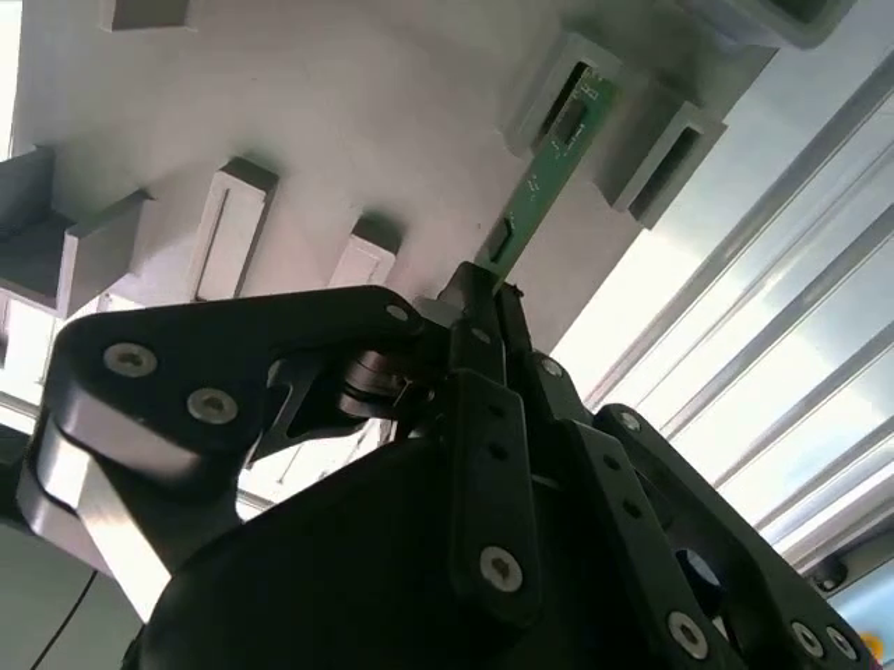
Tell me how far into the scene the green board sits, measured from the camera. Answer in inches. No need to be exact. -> about 6 in
